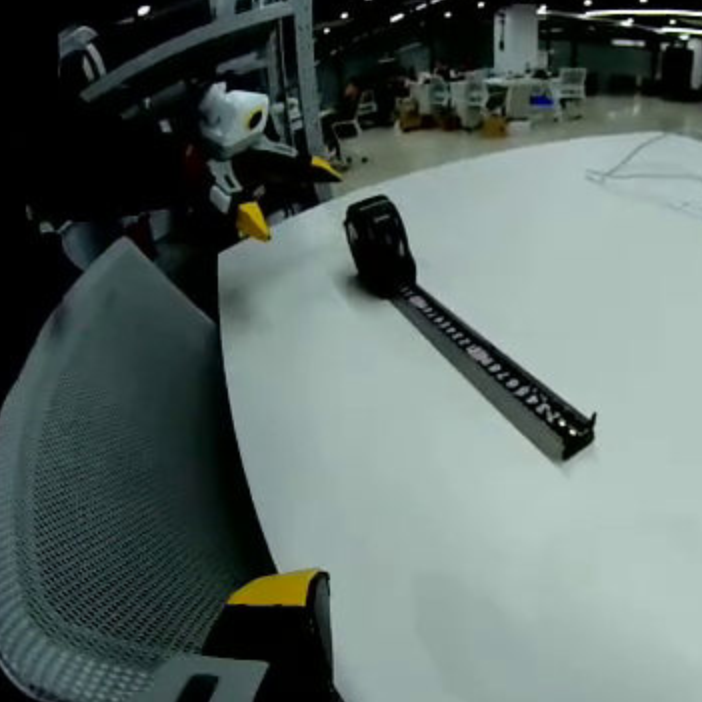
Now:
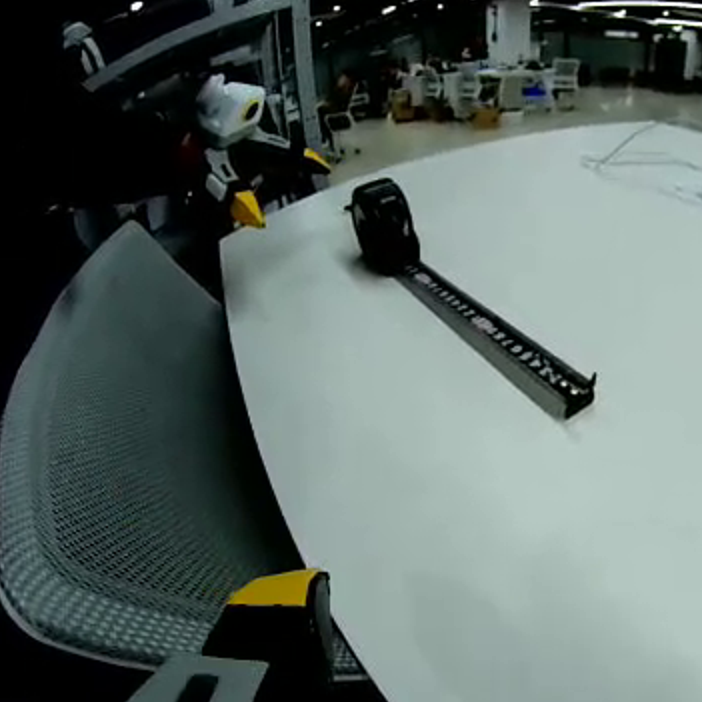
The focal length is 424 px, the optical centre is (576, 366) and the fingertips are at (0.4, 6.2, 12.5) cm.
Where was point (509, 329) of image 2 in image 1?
[505, 360]
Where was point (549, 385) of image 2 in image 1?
[546, 424]
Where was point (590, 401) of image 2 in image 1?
[589, 442]
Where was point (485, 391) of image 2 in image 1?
[479, 427]
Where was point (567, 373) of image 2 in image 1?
[565, 410]
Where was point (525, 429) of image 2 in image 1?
[521, 468]
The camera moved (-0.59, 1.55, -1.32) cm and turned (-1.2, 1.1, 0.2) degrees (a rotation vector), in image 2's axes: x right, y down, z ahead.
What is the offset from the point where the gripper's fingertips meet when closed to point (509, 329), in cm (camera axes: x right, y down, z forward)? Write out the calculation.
In image 1: (505, 360)
Lens distortion: small
Without the rotation = (505, 360) rotated by (1.2, -1.1, -0.2) degrees = (497, 351)
Shift in y = 351 − 329 = 22 px
Pixels from centre = 351 − 366 = -15 px
Depth = (focal length × move down − pixels from centre × move ahead) / shift = (424 × 1.55 − (-15) × (-1.32)) / 22 = (657.2 − 19.8) / 22 = 637.4 / 22 = 29.0 cm
Right of the camera = (x − centre x) × depth / focal length = (509 − 576) × 29.0 / 424 = -4.6 cm
Down from the camera = (y − centre y) × depth / focal length = (329 − 366) × 29.0 / 424 = -2.5 cm
Offset = (right, down, depth) − fingertips = (-4.6, -2.5, 29.0) − (0.4, 6.2, 12.5) = (-5.0, -8.7, 16.5) cm
Would the fingertips close on that exact spot? no
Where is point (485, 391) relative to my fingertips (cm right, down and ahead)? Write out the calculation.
In image 1: (479, 427)
Lens distortion: small
Without the rotation = (479, 427) rotated by (1.2, -1.1, -0.2) degrees = (471, 419)
Shift in y = 419 − 391 = 28 px
Pixels from centre = 419 − 366 = 53 px
Depth = (focal length × move down − pixels from centre × move ahead) / shift = (424 × 1.55 − 53 × (-1.32)) / 28 = (657.2 − (-69.96)) / 28 = 727.16 / 28 = 26.0 cm
Right of the camera = (x − centre x) × depth / focal length = (485 − 576) × 26.0 / 424 = -5.6 cm
Down from the camera = (y − centre y) × depth / focal length = (391 − 366) × 26.0 / 424 = 1.5 cm
Offset = (right, down, depth) − fingertips = (-5.6, 1.5, 26.0) − (0.4, 6.2, 12.5) = (-6.0, -4.7, 13.5) cm
Would the fingertips close on that exact spot? no
